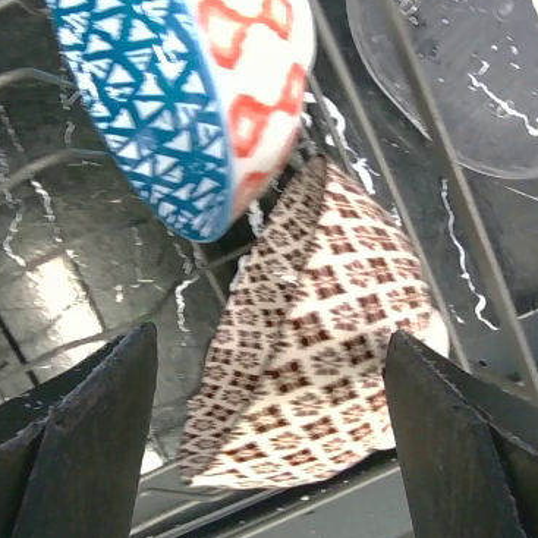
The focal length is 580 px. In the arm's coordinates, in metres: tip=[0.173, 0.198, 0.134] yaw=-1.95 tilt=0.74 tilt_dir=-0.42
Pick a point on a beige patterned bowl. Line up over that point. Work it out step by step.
Beige patterned bowl: pixel (289, 409)
Where the gripper would land: (267, 344)
Gap right in the picture ~ 0.006 m
Gap up in the picture ~ -0.016 m
Picture right, in the arm's axes = (cos(yaw), sin(yaw)) = (cos(-1.95), sin(-1.95)) = (-0.370, -0.929)
Picture up, in the arm's axes = (-sin(yaw), cos(yaw)) = (0.929, -0.370)
Move = gap right * picture right + gap up * picture up = 0.006 * (-0.370, -0.929) + (-0.016) * (0.929, -0.370) = (-0.017, 0.000) m
Goal = tip + move = (0.173, 0.198) + (-0.017, 0.000) = (0.156, 0.198) m
Distance to move = sqrt((-0.017)**2 + 0.000**2) = 0.017 m
Lined up before the move (within 0.02 m)? 0.017 < 0.02, so yes
